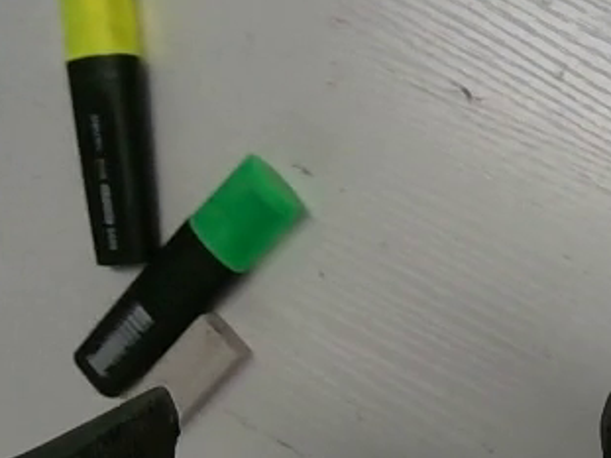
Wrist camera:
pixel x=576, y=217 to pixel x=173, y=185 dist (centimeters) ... 14.5
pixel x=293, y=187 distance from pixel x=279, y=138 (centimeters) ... 1.8
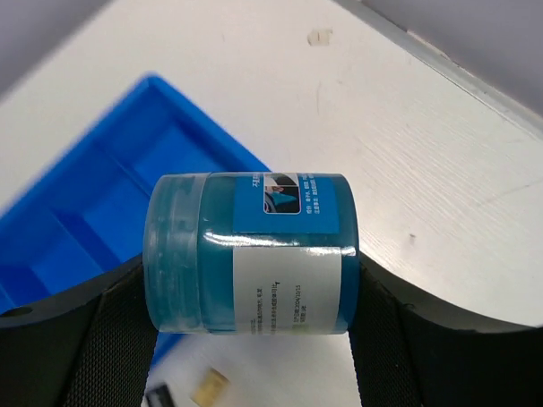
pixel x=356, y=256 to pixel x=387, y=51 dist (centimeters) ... 38.5
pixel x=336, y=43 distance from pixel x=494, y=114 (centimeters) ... 19.9
